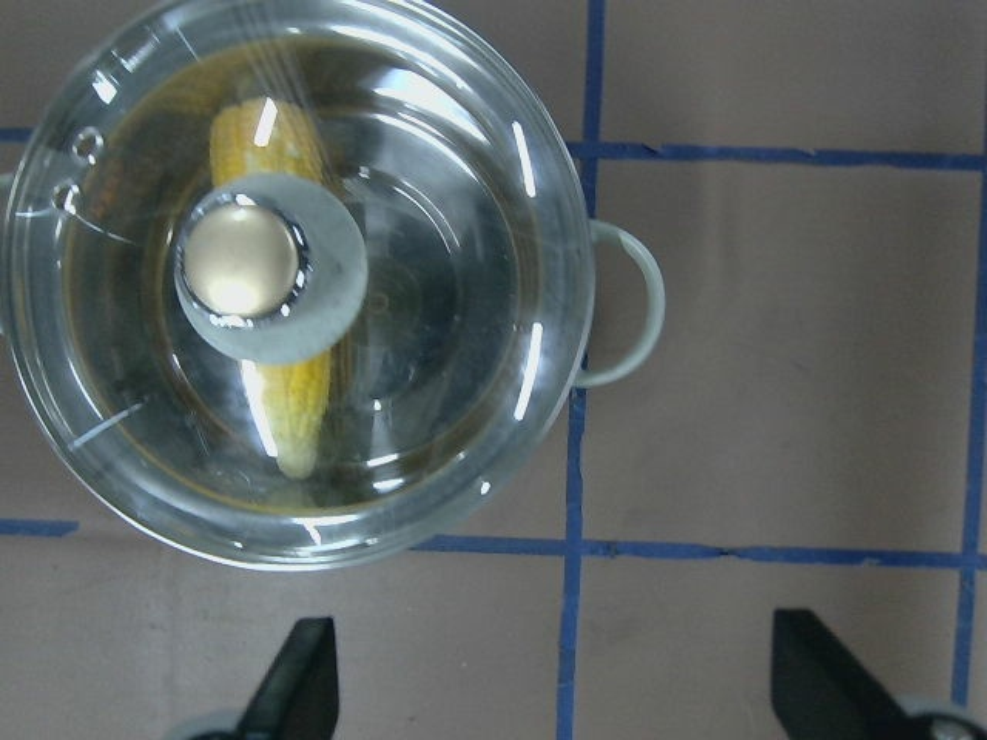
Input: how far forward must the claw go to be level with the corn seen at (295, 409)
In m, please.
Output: 0.168
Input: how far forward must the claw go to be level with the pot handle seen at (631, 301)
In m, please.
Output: 0.271
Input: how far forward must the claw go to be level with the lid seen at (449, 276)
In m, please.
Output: 0.232
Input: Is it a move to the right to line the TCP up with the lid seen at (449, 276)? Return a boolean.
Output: false
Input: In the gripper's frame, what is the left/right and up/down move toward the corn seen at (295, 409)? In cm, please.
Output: left: 10.3 and up: 2.2
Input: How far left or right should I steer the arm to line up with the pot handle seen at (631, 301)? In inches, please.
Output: right: 2.6
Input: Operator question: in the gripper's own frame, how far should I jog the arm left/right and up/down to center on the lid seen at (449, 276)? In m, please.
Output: left: 0.038 and up: 0.082
